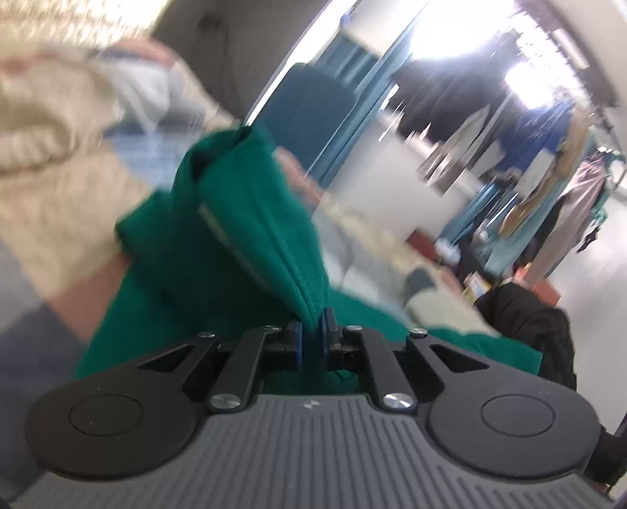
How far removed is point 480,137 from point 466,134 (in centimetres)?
15.5

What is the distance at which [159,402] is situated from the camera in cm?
5.6

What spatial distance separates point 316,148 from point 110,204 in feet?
4.290

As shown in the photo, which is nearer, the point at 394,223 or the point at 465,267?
the point at 465,267

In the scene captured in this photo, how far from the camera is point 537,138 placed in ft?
4.097

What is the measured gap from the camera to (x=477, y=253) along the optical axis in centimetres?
214.8

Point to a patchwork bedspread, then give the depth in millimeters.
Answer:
(59,204), 256 millimeters

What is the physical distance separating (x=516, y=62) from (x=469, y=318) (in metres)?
1.539

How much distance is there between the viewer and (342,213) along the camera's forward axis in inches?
32.30

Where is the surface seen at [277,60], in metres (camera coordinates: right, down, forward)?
(-0.192, -0.997, 1.352)

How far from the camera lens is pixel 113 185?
1.142 ft

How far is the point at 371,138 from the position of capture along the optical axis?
241.6cm

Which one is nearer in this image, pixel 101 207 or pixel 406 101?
pixel 101 207

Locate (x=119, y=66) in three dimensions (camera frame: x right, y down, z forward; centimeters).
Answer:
(-33.9, -31.8, 36.6)

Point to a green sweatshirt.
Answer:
(220, 235)

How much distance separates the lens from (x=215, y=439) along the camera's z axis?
48 millimetres

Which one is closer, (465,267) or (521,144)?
(521,144)

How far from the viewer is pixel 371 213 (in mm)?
2718

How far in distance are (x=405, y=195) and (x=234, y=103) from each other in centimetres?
175.7
